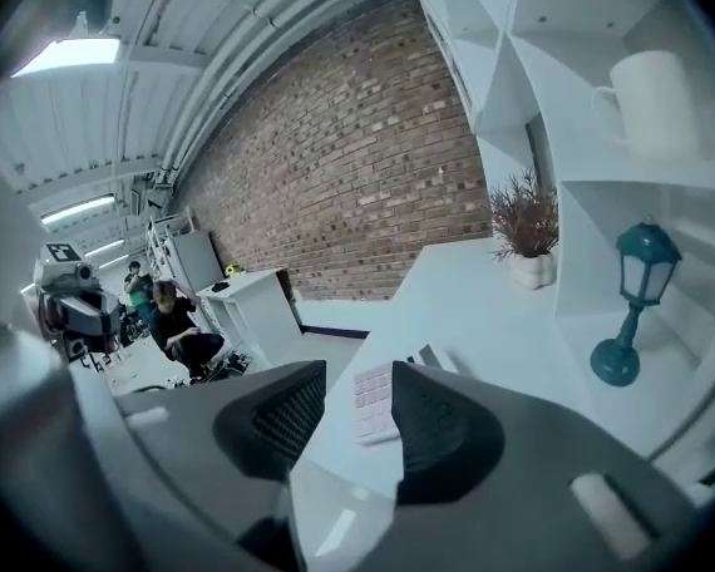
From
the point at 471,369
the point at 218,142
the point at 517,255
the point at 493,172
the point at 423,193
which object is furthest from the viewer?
the point at 218,142

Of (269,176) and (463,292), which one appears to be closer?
(463,292)

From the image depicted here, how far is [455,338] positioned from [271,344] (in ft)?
5.49

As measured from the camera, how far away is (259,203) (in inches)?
62.95

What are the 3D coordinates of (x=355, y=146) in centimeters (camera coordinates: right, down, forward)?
(-1.7, -87.1, 101.6)

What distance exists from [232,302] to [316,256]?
2.773ft

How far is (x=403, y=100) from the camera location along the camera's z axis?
30.49 inches

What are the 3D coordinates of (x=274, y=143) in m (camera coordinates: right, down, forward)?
(-0.694, -1.147, 1.250)

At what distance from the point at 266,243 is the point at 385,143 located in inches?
56.13

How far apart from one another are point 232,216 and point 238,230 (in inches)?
7.16

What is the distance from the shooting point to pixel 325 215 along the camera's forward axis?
133.4cm

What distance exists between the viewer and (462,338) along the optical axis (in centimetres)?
32.0

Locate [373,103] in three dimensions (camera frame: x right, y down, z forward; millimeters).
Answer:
(85, -1079, 846)

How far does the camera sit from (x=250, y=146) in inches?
53.72

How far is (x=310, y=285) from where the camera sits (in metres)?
1.72

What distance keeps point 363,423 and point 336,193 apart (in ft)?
4.25

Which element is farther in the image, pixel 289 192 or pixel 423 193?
pixel 289 192

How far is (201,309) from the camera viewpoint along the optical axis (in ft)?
7.01

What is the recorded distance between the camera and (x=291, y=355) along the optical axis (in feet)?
5.45

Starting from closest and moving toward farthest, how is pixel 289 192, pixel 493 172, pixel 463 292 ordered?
1. pixel 463 292
2. pixel 493 172
3. pixel 289 192

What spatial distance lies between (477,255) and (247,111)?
2179mm

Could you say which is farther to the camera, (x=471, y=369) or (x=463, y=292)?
(x=463, y=292)

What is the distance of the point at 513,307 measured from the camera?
13.10 inches
